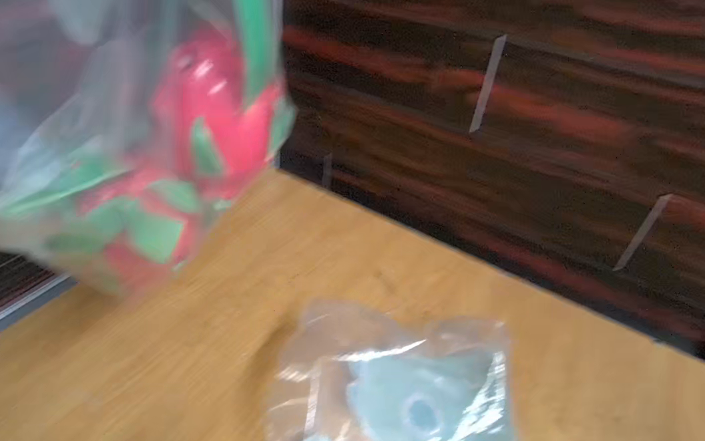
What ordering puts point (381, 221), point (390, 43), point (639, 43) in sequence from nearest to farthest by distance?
1. point (639, 43)
2. point (390, 43)
3. point (381, 221)

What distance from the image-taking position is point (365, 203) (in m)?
0.790

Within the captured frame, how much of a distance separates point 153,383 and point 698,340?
67.0 centimetres

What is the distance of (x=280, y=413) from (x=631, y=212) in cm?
47.7

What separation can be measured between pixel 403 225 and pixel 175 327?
413 millimetres

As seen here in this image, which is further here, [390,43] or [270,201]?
[270,201]

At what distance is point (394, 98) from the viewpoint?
68.7 cm

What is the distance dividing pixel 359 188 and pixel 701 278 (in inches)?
18.06

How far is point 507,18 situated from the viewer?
1.902ft

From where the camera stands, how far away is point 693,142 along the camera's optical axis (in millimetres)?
545

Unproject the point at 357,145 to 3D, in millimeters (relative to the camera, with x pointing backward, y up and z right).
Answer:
(-751, 109, 3)

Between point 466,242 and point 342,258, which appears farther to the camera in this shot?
point 466,242

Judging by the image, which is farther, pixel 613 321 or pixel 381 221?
pixel 381 221

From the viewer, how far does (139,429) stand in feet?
1.291

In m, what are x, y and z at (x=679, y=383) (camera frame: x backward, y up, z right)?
(-0.550, -0.177, 0.365)

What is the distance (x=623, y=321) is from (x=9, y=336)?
2.564 ft

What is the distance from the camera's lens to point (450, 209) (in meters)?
0.716

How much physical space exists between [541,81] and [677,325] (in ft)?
1.125

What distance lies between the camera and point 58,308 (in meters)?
0.490

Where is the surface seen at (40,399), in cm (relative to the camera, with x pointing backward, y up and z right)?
(-39.9, -16.9, -31.6)

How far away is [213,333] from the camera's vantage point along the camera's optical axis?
0.497 metres

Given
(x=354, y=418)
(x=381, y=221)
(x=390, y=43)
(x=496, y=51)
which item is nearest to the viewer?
(x=354, y=418)

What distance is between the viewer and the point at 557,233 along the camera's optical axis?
65.6cm
